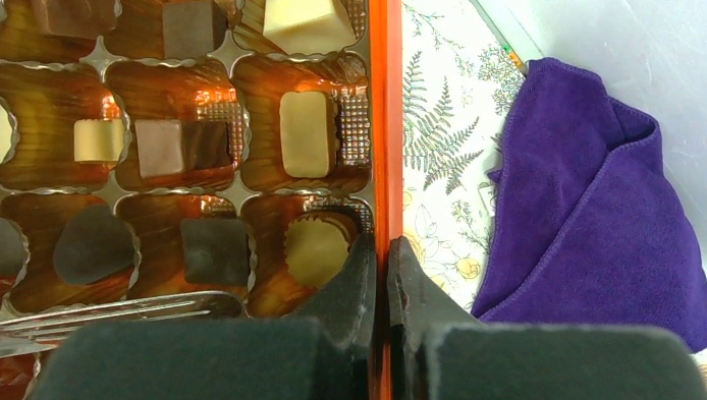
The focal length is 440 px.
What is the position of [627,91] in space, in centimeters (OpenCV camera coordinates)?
(21.8, -8.7, 33.2)

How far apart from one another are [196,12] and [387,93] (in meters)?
0.09

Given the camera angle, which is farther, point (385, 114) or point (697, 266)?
point (697, 266)

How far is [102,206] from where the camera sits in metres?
0.18

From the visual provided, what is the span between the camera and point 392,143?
0.417ft

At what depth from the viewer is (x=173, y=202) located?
0.578 ft

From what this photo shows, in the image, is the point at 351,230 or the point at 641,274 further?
the point at 641,274

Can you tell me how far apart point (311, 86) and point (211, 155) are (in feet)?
0.15

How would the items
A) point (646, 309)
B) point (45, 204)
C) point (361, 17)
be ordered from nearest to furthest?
point (361, 17), point (45, 204), point (646, 309)

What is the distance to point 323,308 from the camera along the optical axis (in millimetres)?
86

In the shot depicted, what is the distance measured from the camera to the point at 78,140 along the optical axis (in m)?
0.18

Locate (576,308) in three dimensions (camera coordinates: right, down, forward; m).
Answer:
(0.157, 0.077, 0.299)

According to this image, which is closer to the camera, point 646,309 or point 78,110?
point 78,110

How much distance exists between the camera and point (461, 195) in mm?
343

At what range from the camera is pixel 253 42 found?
0.521ft

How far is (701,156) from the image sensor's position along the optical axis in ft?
1.02

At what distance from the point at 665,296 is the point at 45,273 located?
342 mm

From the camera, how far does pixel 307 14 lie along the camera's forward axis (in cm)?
14.5

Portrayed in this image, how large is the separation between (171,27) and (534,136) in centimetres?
27.6

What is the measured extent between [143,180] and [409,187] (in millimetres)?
206

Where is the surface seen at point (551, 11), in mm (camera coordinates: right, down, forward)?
(164, -156, 347)

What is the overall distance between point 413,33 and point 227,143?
0.24m

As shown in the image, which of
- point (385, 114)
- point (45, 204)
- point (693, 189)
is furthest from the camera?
point (693, 189)
